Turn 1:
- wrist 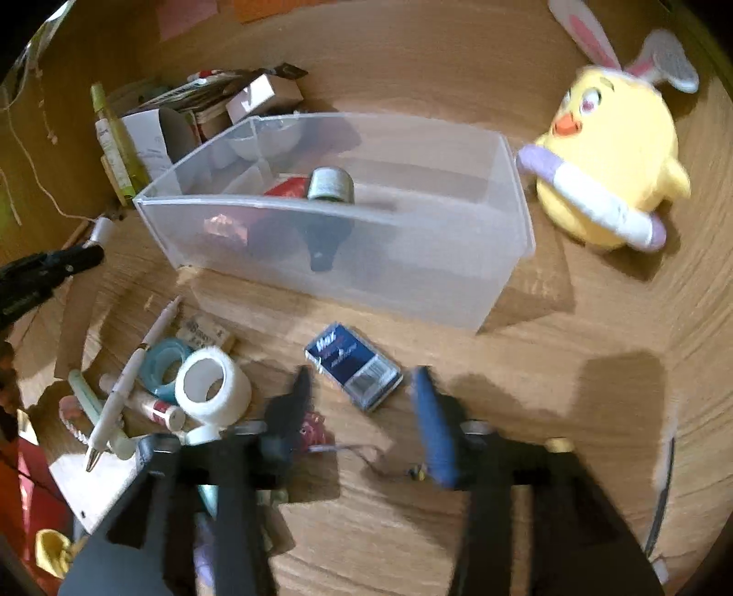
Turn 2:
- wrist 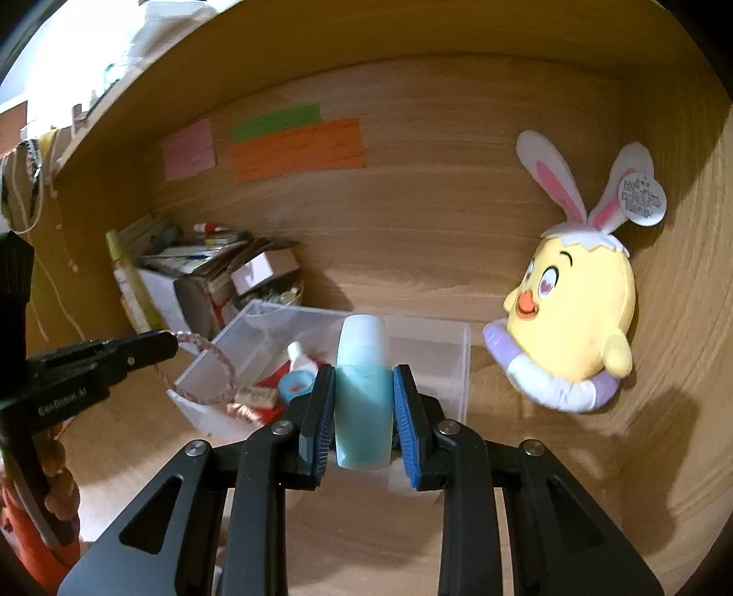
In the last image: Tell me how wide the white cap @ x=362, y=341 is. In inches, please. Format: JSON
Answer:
{"result_in": 0.9}
